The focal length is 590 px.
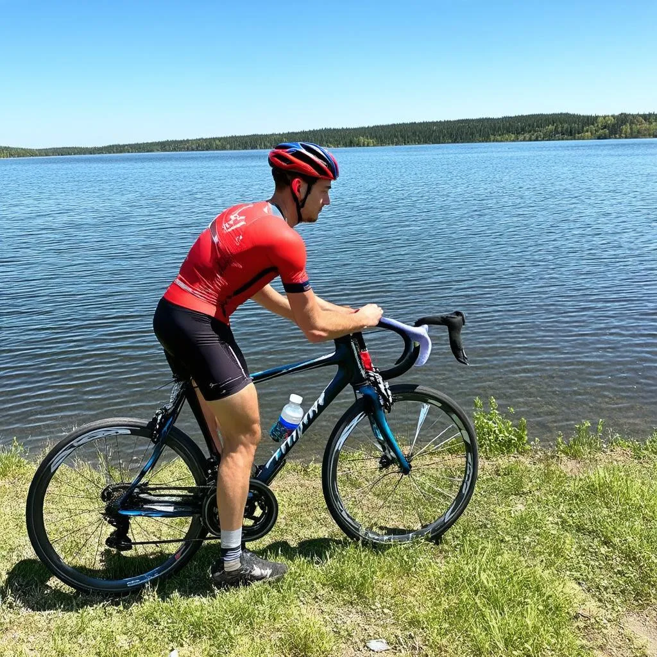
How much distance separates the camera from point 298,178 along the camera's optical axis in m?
3.72

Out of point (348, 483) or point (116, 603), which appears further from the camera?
point (348, 483)

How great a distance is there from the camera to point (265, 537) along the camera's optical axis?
15.4 ft

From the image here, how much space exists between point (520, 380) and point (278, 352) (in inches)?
185

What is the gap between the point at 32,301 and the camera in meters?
16.3

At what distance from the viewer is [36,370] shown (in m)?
11.7

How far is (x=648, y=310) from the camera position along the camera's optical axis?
45.6 feet

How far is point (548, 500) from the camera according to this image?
479 cm

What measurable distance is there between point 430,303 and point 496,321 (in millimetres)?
1851

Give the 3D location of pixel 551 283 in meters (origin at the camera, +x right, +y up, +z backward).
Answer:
(6.31, 1.28, -16.80)

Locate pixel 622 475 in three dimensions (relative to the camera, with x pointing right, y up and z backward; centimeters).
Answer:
(251, -125, -506)

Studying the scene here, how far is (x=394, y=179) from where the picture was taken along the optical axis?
5697cm

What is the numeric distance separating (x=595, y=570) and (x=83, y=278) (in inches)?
703

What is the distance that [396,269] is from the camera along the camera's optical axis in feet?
60.7

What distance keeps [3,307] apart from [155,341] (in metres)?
5.58

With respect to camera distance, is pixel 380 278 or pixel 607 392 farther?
pixel 380 278

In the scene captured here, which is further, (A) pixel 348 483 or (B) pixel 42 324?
(B) pixel 42 324

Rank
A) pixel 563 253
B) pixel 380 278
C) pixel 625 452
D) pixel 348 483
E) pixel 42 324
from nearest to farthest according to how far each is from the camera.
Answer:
pixel 348 483 < pixel 625 452 < pixel 42 324 < pixel 380 278 < pixel 563 253

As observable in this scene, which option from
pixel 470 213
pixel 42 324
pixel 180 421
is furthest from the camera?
pixel 470 213

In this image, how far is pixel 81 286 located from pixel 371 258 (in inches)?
362

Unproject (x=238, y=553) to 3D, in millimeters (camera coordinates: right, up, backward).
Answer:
(-596, -1487, -3926)

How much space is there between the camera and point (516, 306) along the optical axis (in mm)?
14516

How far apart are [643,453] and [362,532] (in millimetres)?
3535
